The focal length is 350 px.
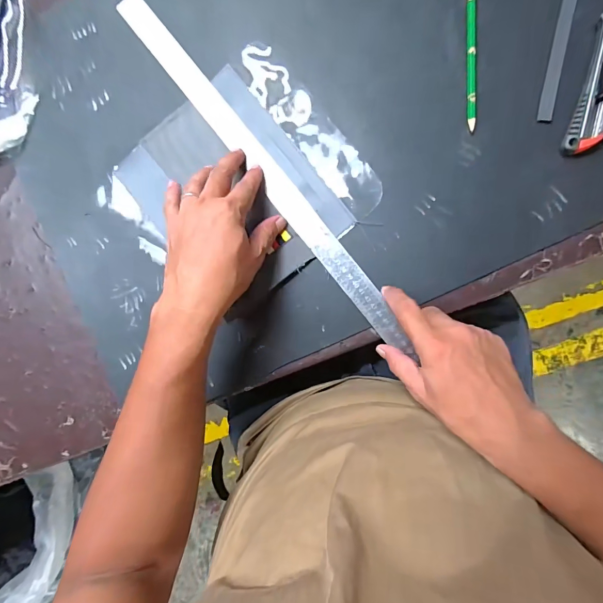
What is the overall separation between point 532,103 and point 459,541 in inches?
15.38

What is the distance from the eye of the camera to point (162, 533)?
303 mm

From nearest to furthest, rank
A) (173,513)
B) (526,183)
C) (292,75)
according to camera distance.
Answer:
(173,513), (526,183), (292,75)

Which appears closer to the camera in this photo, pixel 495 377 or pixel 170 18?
pixel 495 377

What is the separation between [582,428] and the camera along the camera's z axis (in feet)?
3.39

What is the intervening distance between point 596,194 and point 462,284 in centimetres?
14.8

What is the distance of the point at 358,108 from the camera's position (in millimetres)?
369

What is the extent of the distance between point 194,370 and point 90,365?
0.647 ft

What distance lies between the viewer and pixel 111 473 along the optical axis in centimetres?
30.0

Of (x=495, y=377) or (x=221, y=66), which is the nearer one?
(x=495, y=377)

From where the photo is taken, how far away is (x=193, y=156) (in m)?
0.39

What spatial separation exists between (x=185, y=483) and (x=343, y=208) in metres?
0.30

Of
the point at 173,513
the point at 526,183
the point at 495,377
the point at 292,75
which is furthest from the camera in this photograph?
the point at 292,75

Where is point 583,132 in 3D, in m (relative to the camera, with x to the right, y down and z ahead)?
(0.263, -0.157, 0.318)

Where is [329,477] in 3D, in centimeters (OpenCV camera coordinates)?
(2.2, 13.6, 26.8)

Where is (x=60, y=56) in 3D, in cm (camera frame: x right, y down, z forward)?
(-27.2, -27.7, 42.9)

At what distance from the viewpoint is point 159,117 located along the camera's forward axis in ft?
1.32

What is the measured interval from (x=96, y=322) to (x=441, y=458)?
0.39 m

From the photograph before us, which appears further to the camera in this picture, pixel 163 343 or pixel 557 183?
pixel 557 183

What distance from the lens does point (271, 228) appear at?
361 millimetres

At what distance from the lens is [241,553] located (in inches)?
10.99

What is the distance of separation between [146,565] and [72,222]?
36.9cm

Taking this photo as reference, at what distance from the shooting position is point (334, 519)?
23.4 centimetres
